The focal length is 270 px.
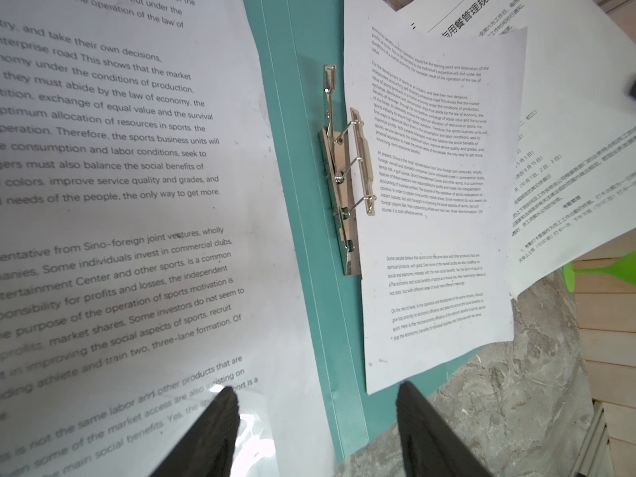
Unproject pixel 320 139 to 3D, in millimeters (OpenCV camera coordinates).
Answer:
(2, -64, 188)

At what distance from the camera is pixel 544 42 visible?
0.269 metres

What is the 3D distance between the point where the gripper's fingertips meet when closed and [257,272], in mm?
75

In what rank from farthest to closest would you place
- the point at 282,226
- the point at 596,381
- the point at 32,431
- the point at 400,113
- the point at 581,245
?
the point at 596,381 → the point at 581,245 → the point at 400,113 → the point at 282,226 → the point at 32,431

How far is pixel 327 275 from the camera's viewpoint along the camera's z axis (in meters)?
0.177

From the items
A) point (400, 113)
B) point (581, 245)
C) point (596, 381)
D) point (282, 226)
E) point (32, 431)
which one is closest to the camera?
point (32, 431)

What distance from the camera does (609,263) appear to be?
0.538 metres

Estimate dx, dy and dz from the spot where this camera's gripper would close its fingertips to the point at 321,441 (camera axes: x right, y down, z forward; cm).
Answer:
(0.3, 6.1, 6.4)

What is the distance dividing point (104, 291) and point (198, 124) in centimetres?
8.7

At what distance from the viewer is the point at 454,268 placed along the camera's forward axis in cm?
26.3

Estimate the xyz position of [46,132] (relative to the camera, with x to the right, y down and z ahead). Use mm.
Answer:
(-108, -39, 107)

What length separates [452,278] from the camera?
26.0cm

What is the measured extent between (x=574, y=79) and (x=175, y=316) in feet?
1.293

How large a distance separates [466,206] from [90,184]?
0.305 m

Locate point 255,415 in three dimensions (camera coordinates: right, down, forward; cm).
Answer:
(-3.3, 8.7, 13.7)

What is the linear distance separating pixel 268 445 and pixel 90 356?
0.309 feet

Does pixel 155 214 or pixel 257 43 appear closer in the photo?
pixel 155 214

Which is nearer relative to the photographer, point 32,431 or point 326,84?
point 32,431

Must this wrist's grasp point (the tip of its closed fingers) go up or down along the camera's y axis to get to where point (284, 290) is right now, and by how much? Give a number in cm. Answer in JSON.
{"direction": "up", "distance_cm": 2.4}

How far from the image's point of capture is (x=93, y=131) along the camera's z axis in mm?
116

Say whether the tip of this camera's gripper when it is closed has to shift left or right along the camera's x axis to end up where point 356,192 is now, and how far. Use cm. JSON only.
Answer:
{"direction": "right", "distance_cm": 2.9}

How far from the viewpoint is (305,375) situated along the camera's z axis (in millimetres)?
157

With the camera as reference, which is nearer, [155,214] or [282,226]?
[155,214]

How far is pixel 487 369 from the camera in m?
0.290

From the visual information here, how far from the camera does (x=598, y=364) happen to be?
557mm

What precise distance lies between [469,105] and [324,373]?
11.46 inches

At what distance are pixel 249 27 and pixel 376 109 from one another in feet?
0.359
